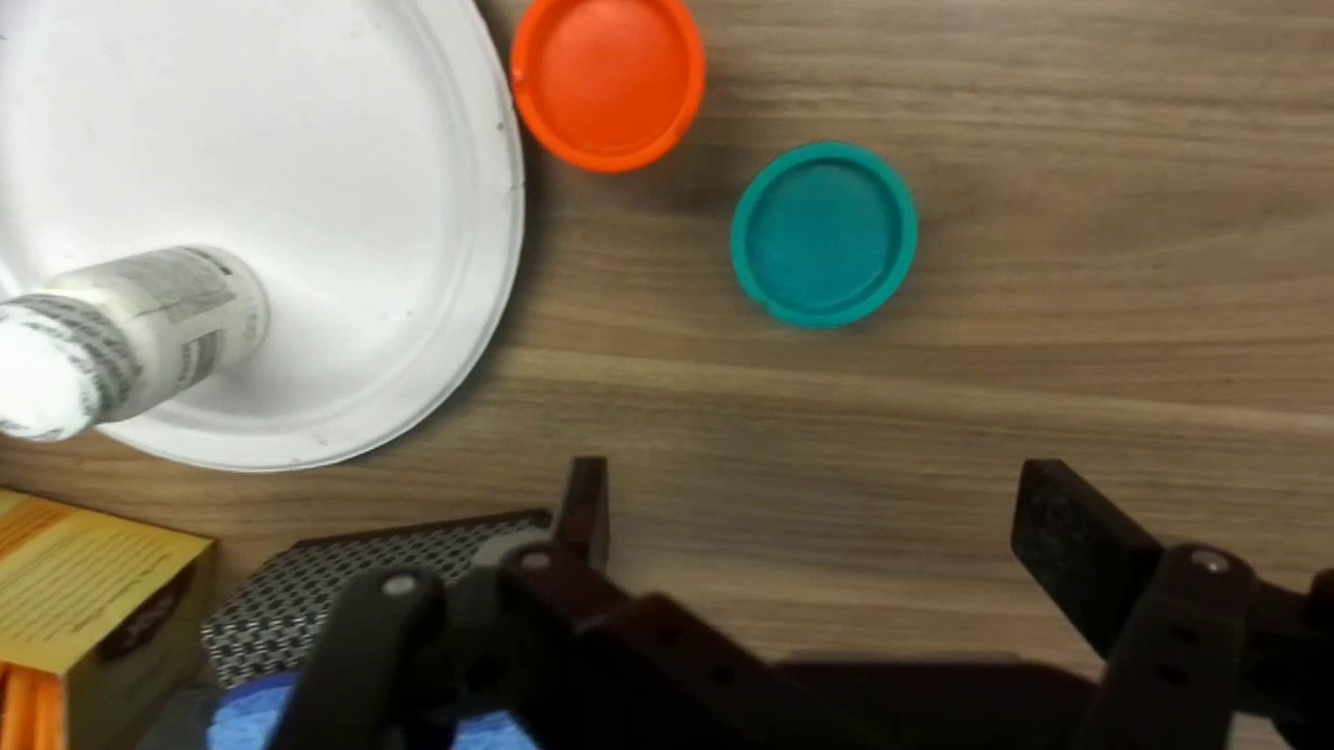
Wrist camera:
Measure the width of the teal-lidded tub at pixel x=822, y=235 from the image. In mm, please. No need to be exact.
approx. 51mm
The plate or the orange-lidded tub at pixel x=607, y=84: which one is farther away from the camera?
the plate
